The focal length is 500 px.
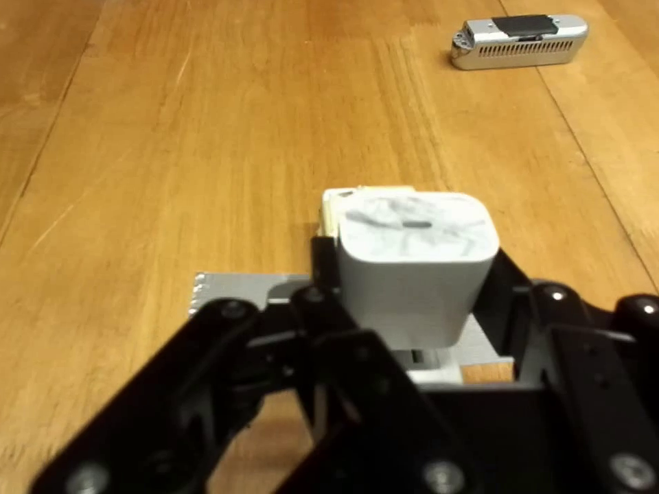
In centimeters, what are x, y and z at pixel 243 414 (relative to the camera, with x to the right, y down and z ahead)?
(-2.0, 3.9, 11.7)

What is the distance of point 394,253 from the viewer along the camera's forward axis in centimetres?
13.9

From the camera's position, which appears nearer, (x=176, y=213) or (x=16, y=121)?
(x=176, y=213)

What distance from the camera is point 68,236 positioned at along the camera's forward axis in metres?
0.246

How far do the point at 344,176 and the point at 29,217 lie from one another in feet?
0.535

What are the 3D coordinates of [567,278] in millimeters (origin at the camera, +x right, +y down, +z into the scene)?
(111, 15, 237)

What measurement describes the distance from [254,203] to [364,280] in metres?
0.133

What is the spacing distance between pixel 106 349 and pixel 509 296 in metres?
0.161

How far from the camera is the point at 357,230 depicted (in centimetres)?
14.4

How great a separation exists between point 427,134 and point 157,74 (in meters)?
0.180

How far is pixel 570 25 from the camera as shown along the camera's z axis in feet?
1.086

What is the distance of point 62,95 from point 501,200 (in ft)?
0.892

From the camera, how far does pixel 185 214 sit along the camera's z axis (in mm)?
256

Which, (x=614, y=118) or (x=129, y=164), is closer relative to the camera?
(x=129, y=164)

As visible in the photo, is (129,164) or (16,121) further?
(16,121)

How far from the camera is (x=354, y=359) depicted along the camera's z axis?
9.5cm

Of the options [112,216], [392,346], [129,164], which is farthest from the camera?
[129,164]

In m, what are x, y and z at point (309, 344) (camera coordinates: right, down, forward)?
(-0.004, 0.021, 0.109)

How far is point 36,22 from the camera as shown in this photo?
368mm

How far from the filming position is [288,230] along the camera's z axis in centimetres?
25.1

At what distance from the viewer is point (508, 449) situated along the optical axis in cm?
8.5

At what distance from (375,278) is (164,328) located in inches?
4.53

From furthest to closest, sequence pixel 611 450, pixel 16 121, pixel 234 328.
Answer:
pixel 16 121
pixel 234 328
pixel 611 450
